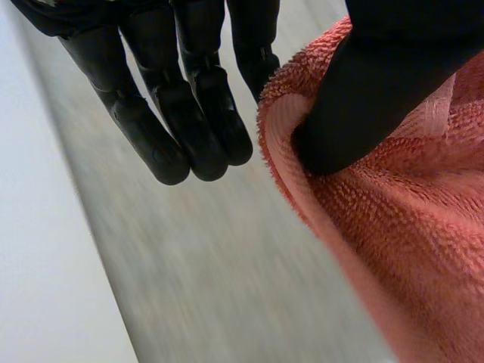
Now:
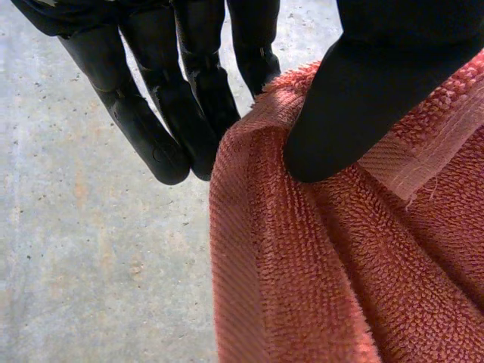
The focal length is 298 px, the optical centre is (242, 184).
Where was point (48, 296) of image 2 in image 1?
[176, 220]
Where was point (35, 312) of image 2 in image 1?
[170, 237]
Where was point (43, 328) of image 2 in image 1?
[182, 250]
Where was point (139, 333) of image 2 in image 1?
[276, 238]
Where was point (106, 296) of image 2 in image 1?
[230, 208]
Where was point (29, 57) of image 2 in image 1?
out of view
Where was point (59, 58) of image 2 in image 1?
out of view
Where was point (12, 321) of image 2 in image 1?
[153, 249]
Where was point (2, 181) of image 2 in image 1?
[96, 122]
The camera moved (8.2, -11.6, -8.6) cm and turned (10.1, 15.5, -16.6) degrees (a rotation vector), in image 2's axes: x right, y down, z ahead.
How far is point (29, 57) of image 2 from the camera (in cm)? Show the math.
Same point in image 1: out of view, so can't triangulate
Estimated depth ~ 64.0 cm
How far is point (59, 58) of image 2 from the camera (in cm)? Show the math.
Same point in image 1: out of view, so can't triangulate
Estimated depth ~ 65.4 cm
